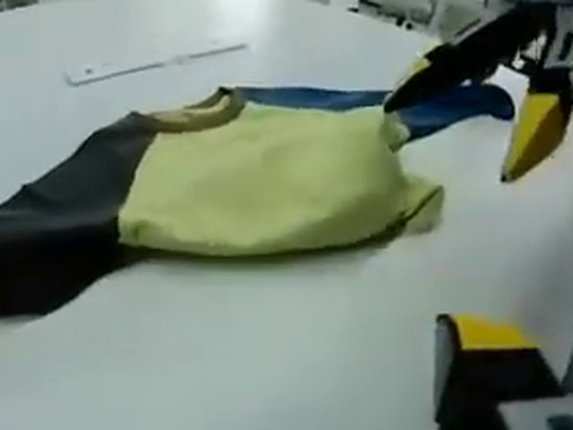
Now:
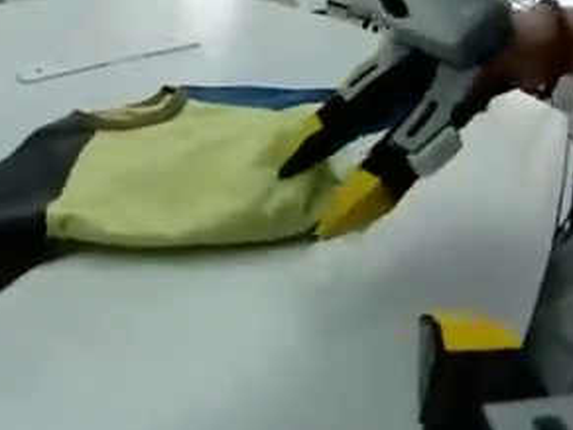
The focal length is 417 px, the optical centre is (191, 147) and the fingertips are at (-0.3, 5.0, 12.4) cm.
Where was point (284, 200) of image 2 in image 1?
[357, 204]
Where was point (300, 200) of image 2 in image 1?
[372, 204]
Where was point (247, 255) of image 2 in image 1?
[322, 261]
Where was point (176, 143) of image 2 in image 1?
[242, 146]
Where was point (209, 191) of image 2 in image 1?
[281, 196]
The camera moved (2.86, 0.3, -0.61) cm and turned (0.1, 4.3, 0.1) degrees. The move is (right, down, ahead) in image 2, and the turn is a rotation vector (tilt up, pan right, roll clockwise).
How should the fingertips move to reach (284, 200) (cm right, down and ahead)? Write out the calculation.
In image 1: (357, 204)
Lens distortion: too large to triangulate
Depth ~ 27.4 cm
Right of the camera ~ 6.3 cm
Down from the camera ~ 3.6 cm
Offset = (right, down, depth) - fingertips = (6.3, 3.6, 27.4) - (-0.3, 5.0, 12.4) = (6.6, -1.4, 15.0) cm
Between the fingers? no
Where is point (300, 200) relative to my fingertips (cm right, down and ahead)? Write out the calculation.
In image 1: (372, 204)
Lens distortion: too large to triangulate
Depth ~ 27.4 cm
Right of the camera ~ 7.4 cm
Down from the camera ~ 3.6 cm
Offset = (right, down, depth) - fingertips = (7.4, 3.6, 27.4) - (-0.3, 5.0, 12.4) = (7.7, -1.4, 15.0) cm
Between the fingers? no
